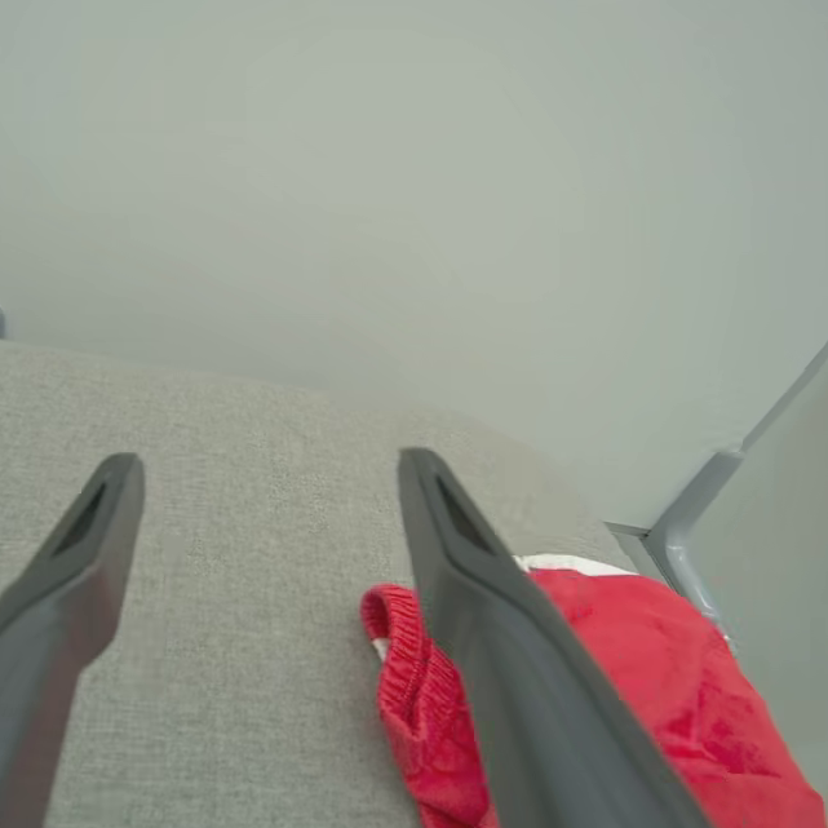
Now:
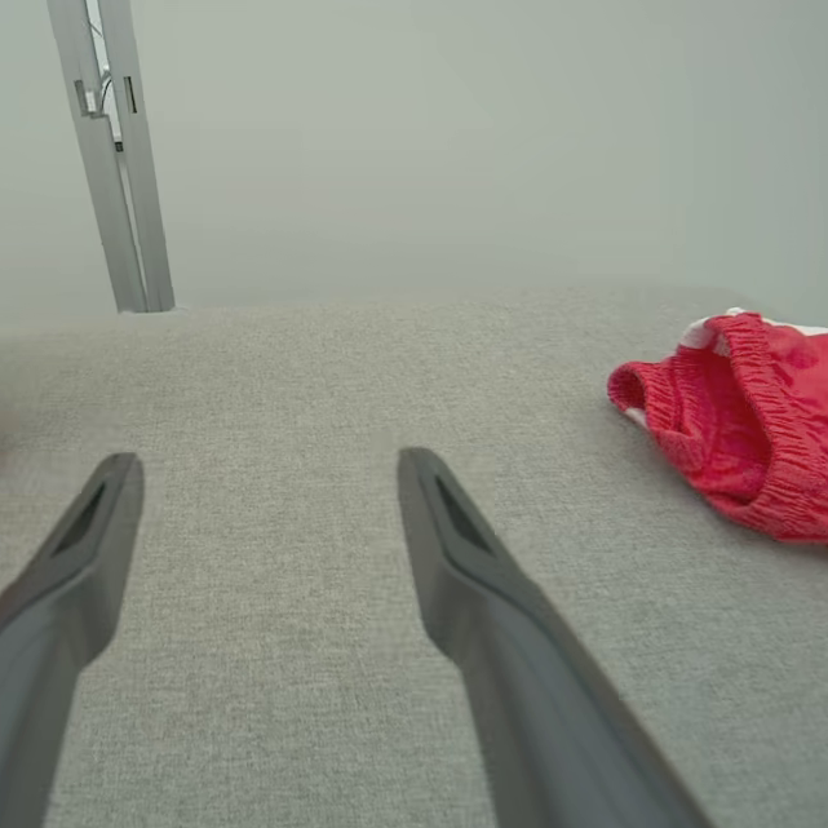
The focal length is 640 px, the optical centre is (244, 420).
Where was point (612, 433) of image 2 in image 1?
[349, 666]
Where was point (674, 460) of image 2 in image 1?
[395, 749]
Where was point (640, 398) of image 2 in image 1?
[386, 639]
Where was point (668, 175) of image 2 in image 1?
[521, 300]
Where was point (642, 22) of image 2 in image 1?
[532, 143]
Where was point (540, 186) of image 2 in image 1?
[398, 278]
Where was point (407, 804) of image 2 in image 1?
out of view
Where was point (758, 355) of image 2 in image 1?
hidden
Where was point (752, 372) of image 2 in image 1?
hidden
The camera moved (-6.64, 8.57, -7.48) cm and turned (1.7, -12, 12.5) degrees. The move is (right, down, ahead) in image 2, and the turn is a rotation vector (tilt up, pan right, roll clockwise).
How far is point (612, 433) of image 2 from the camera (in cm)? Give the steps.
In image 1: (349, 666)
Lens distortion: small
Corrected for the turn = (349, 666) rotated by (-1.7, 12, -12.5) degrees = (554, 659)
Disparity in y = 659 - 433 = 226 px
Pixels from centre = 659 - 420 = 239 px
Depth = (focal length * move down - pixels from centre * move ahead) / disparity = (640 * 8.57 - 239 * (-7.48)) / 226 = (5484.8 - (-1787.72)) / 226 = 7272.52 / 226 = 32.2 cm
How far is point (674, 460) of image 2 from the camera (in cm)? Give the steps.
In image 1: (395, 749)
Lens distortion: small
Corrected for the turn = (395, 749) rotated by (-1.7, 12, -12.5) degrees = (629, 744)
Disparity in y = 744 - 460 = 284 px
Pixels from centre = 744 - 420 = 324 px
Depth = (focal length * move down - pixels from centre * move ahead) / disparity = (640 * 8.57 - 324 * (-7.48)) / 284 = (5484.8 - (-2423.52)) / 284 = 7908.32 / 284 = 27.8 cm
